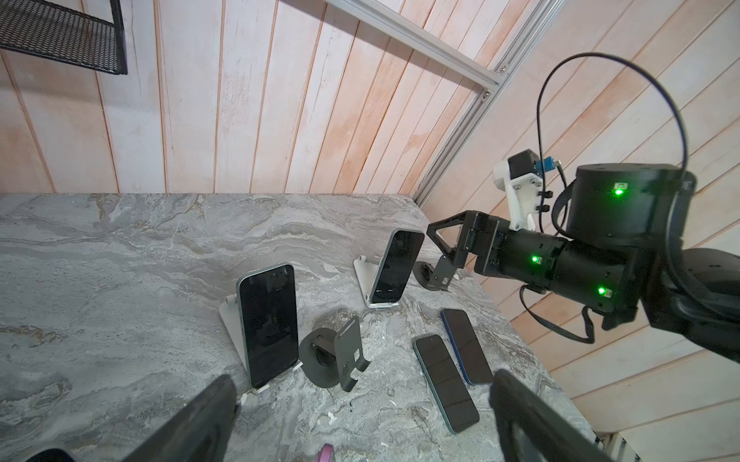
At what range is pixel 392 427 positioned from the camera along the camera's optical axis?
1.256 feet

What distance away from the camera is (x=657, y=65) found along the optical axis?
482mm

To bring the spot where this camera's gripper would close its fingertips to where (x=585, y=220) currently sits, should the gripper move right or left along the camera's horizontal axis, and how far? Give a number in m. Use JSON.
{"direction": "right", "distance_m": 0.201}

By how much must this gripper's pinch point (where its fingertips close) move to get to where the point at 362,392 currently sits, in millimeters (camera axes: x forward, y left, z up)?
(303, 0, -170)

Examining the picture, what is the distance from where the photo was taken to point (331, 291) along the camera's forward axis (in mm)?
493

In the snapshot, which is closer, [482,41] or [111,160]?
[111,160]

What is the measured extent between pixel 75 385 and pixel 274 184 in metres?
0.42

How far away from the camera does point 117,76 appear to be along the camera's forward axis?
1.138 feet

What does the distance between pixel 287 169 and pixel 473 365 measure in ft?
1.80

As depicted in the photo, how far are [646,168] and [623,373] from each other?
0.60 meters

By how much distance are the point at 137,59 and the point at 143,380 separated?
38.4 centimetres

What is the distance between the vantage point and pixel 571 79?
0.58 meters

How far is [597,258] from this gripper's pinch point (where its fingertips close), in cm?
26.8

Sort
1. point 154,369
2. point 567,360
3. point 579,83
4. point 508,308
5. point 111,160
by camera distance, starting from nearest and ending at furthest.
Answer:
point 154,369 < point 111,160 < point 579,83 < point 567,360 < point 508,308

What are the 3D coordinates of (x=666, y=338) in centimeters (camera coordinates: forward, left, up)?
(51.0, -60.1, -18.4)

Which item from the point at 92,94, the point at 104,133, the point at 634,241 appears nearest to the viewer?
the point at 634,241

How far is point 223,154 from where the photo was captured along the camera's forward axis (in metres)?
0.49

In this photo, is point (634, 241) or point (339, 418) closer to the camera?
point (634, 241)

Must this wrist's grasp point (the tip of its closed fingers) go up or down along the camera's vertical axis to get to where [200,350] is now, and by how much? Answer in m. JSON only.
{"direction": "down", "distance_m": 0.088}

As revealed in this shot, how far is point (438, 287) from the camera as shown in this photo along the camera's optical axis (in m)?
0.61

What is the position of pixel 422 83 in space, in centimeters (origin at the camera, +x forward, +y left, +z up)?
(60.6, -14.1, 33.9)

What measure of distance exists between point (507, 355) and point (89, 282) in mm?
752

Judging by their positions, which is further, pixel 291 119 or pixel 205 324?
pixel 291 119

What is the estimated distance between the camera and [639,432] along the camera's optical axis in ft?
1.82

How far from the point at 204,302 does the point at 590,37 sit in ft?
2.89

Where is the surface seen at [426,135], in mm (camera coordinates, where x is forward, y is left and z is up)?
(735, -181, 273)

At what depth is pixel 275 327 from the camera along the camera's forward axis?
0.33 m
